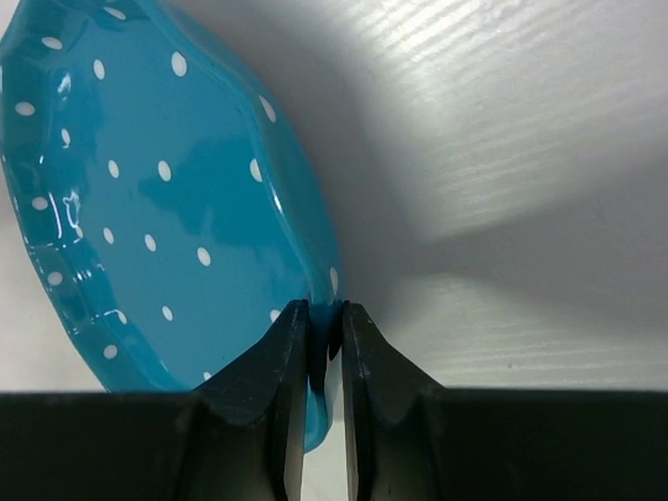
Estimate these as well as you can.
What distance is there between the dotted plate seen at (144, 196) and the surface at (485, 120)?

135 millimeters

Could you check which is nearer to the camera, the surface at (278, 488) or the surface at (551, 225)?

the surface at (278, 488)

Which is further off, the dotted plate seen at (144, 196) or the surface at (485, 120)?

the dotted plate seen at (144, 196)

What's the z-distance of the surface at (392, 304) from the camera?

171 millimeters

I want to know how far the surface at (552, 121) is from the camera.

120 millimeters

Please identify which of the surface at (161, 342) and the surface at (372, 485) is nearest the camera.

the surface at (372, 485)

